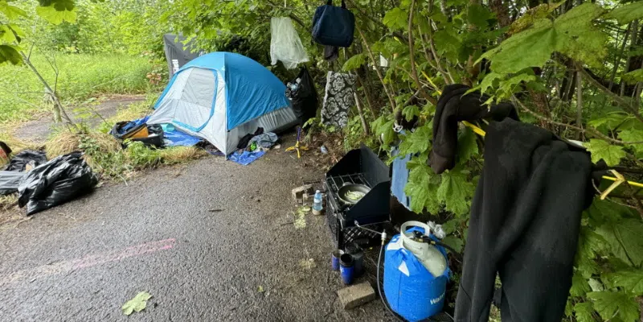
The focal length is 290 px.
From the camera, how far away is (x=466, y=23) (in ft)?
5.25

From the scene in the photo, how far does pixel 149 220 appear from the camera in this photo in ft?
10.5

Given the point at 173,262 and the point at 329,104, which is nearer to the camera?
the point at 173,262

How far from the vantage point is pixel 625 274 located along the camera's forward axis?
850 millimetres

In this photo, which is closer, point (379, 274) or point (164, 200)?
point (379, 274)

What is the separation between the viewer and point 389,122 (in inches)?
65.2

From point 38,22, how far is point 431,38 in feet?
29.3

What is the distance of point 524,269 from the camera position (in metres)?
0.76

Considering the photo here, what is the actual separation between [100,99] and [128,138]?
191 inches

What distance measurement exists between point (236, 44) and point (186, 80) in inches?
61.1

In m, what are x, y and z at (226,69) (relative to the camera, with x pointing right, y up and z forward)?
(-1.56, 1.50, 4.74)

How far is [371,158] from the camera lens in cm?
277

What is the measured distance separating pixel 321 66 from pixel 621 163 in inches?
155

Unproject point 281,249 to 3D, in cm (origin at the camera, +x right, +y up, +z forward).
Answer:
(-37, -82, 268)

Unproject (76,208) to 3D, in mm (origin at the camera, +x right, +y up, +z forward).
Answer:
(-2892, -565, 3412)

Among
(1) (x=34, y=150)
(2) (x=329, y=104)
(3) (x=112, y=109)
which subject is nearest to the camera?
(2) (x=329, y=104)

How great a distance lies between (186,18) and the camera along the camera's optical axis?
3.49m

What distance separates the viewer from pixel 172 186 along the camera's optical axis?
12.8 feet

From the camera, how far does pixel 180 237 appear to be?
2887mm

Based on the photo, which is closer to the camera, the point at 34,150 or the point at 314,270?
the point at 314,270

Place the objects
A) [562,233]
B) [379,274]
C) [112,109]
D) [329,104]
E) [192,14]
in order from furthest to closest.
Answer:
[112,109]
[329,104]
[192,14]
[379,274]
[562,233]

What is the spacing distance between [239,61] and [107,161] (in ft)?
8.41

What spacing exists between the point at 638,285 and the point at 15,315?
11.6 ft
